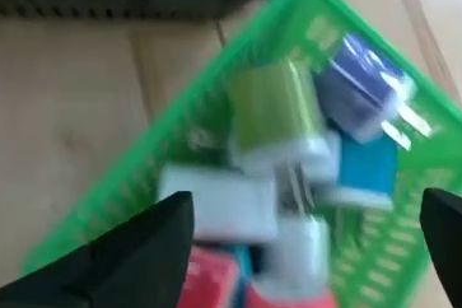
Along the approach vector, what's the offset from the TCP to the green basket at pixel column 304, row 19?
3.5 inches
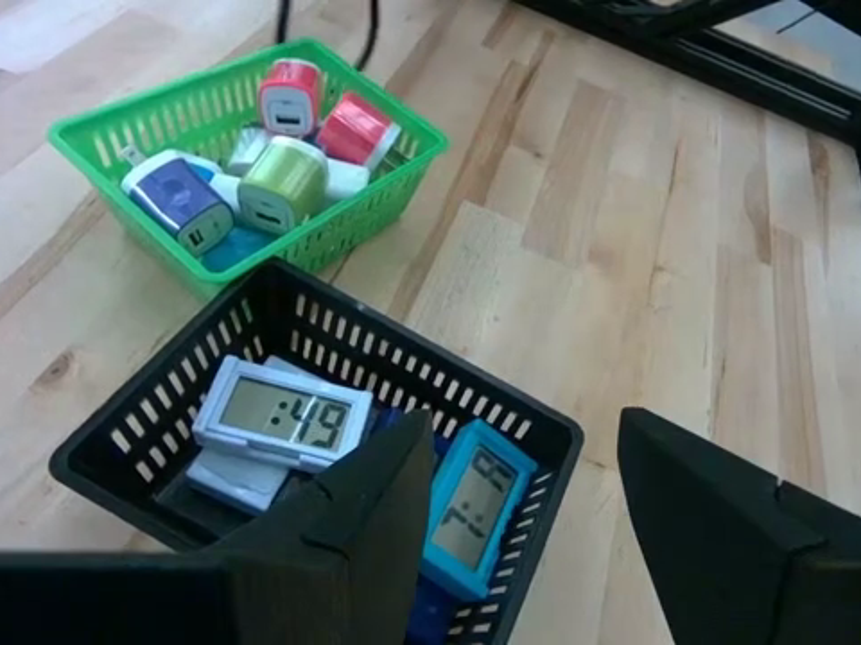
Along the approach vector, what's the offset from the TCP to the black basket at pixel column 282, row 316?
5.9 inches
